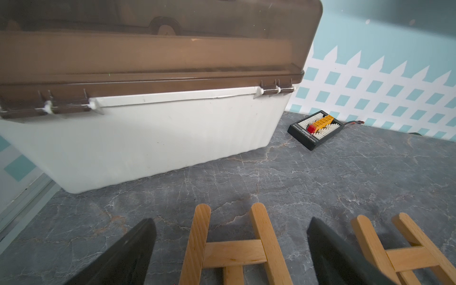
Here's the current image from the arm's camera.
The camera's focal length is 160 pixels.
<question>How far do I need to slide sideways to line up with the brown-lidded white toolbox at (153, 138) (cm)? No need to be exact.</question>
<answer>left: 9 centimetres</answer>
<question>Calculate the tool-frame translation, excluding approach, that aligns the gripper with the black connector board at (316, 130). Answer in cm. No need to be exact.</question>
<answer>right: 19 centimetres / down: 5 centimetres</answer>
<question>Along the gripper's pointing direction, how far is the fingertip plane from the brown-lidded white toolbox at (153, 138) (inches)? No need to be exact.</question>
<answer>about 4 inches</answer>
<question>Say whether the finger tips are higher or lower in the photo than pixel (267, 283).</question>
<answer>higher</answer>
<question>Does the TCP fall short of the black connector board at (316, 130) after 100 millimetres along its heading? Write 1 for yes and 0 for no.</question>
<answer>1</answer>
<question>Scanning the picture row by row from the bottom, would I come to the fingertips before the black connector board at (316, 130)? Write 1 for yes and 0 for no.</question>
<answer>1</answer>
